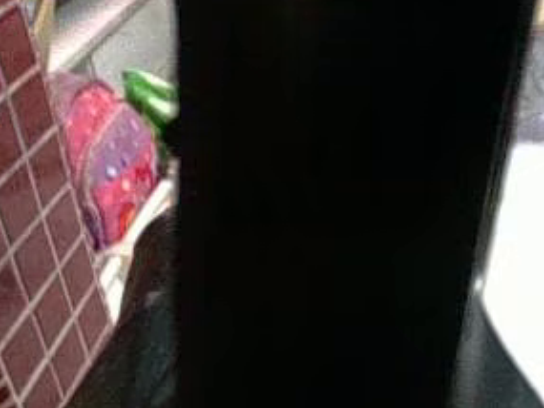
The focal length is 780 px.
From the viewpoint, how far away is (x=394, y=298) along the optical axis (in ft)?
0.18

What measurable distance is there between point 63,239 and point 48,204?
3.8cm

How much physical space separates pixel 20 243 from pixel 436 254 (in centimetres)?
55.0

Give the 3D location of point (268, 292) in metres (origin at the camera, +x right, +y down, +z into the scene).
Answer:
(0.000, 0.006, 0.054)

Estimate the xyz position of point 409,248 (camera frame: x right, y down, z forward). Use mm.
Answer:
(9, 3, 54)

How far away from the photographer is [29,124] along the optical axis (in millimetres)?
577

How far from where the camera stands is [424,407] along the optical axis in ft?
0.19

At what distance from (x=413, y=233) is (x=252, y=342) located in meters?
0.01

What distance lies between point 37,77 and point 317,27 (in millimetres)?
571

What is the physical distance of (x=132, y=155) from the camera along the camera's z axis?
911mm

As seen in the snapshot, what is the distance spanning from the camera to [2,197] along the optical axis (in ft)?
1.78

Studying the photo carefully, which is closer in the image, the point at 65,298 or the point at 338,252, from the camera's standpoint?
the point at 338,252

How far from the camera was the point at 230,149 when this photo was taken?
5.3 centimetres

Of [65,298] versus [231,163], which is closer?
[231,163]

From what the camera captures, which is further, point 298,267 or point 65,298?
point 65,298

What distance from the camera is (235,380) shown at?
5.6 cm

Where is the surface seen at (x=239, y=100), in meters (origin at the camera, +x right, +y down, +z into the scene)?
(-0.002, -0.007, 0.053)

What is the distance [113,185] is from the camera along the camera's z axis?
2.825 ft

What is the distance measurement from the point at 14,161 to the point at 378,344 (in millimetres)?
541

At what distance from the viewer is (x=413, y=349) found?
5.6 centimetres
